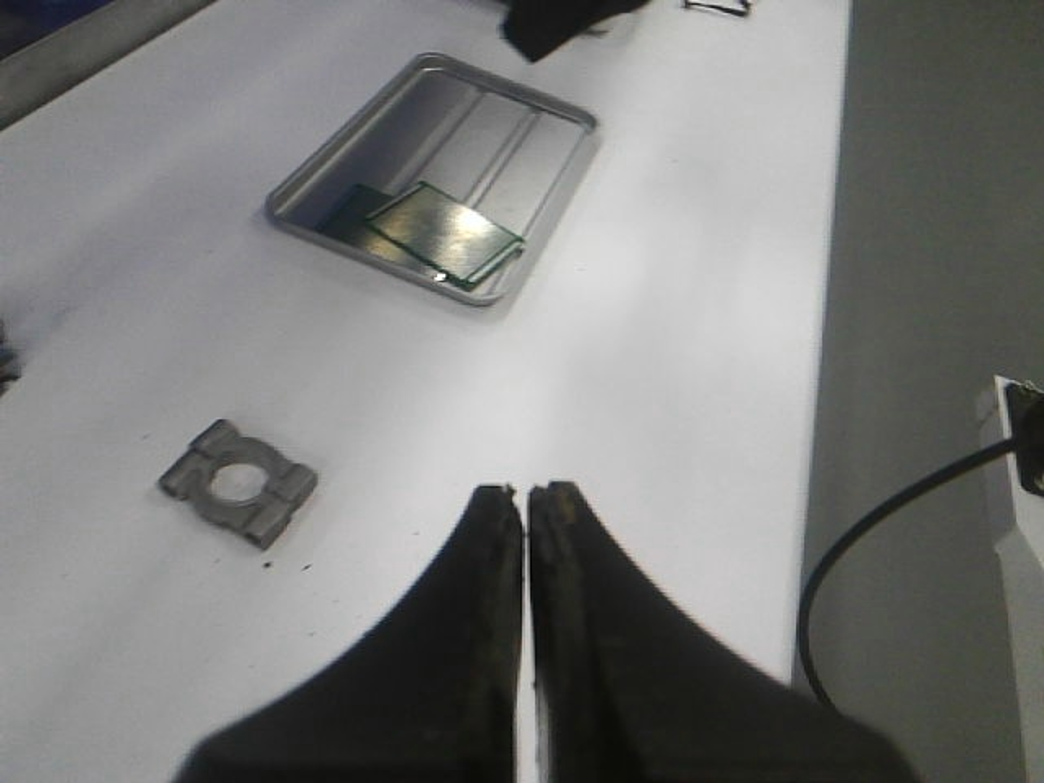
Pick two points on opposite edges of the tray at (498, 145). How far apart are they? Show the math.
True span ≈ 15.2 cm
Edges: (338, 132), (558, 219)
Span in the image = √((558 − 338)² + (219 − 132)²) = 237 px
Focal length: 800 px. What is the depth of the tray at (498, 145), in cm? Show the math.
Distance = focal length × true span / span in the image = 800 × 15.2 / 237 = 51.3 cm
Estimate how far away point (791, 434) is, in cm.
42.7
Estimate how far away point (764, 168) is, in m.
0.610
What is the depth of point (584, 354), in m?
0.438
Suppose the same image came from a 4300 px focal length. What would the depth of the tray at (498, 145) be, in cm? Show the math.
Distance = focal length × true span / span in the image = 4300 × 15.2 / 237 = 275.8 cm
